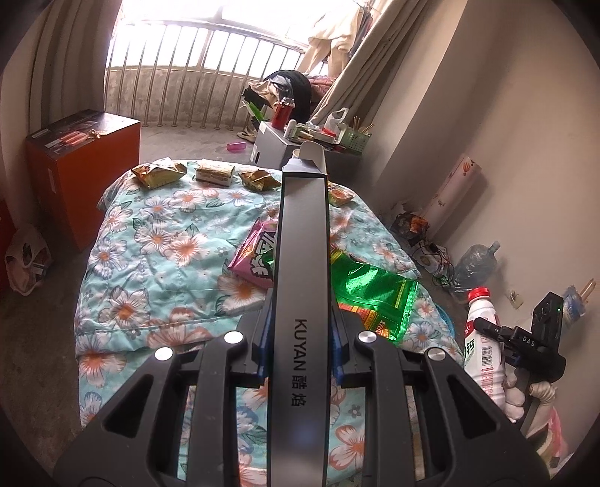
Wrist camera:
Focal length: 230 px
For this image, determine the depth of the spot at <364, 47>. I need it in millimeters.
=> About 1016 millimeters from the camera.
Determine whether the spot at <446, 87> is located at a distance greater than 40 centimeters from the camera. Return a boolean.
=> true
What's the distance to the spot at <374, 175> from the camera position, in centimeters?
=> Looks like 144.4 centimeters.
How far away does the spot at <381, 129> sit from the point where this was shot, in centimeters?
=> It's 134.7 centimeters away.
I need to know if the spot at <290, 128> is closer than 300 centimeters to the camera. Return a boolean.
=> true
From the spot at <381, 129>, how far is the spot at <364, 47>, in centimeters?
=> That's roughly 57.4 centimeters.
